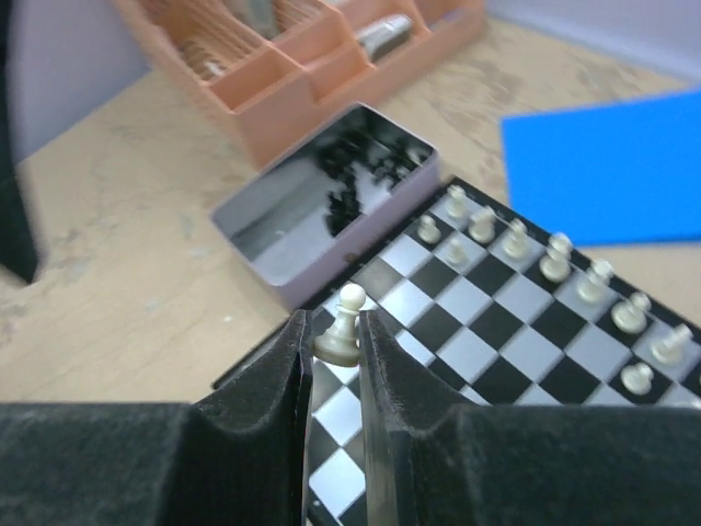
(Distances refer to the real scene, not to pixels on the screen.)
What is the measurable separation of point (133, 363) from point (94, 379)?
0.037 m

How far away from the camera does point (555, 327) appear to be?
0.349m

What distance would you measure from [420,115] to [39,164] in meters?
0.482

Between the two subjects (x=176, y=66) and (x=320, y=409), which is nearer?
(x=320, y=409)

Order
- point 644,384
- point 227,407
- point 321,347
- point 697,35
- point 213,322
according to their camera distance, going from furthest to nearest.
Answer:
point 697,35, point 213,322, point 644,384, point 321,347, point 227,407

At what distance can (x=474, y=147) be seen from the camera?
48.0 centimetres

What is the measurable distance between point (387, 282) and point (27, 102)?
0.540 meters

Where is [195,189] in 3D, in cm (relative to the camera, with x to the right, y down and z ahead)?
(-17.1, -8.1, 52.1)

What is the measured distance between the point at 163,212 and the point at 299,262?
18.0 cm

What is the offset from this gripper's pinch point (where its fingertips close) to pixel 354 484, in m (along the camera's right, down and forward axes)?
(0.007, 0.131, 0.166)

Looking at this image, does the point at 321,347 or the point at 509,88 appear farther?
the point at 509,88

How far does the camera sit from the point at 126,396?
1.316ft

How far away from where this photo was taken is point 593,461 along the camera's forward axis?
0.104 ft

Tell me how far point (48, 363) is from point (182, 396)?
5.87 inches

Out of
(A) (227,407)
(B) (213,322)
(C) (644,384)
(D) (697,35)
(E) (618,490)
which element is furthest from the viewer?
(D) (697,35)

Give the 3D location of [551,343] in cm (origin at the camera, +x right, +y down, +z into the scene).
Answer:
(14.4, 5.8, 34.3)

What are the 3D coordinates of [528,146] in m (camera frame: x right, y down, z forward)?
(0.171, -0.113, 0.463)

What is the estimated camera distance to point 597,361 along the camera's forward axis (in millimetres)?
330

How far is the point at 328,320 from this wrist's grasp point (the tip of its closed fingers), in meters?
0.239

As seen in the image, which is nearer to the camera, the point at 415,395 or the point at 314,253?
the point at 415,395

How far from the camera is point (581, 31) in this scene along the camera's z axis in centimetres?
54.0

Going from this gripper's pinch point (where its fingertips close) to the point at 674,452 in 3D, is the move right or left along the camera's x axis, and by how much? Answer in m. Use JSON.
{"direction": "right", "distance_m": 0.026}

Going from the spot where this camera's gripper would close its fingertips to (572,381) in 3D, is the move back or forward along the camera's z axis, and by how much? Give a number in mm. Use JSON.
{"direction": "forward", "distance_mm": 177}

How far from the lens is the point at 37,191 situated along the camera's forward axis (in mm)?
573

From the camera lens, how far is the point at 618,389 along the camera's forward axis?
31.8 centimetres

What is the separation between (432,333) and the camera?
0.364 metres

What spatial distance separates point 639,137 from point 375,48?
27.6cm
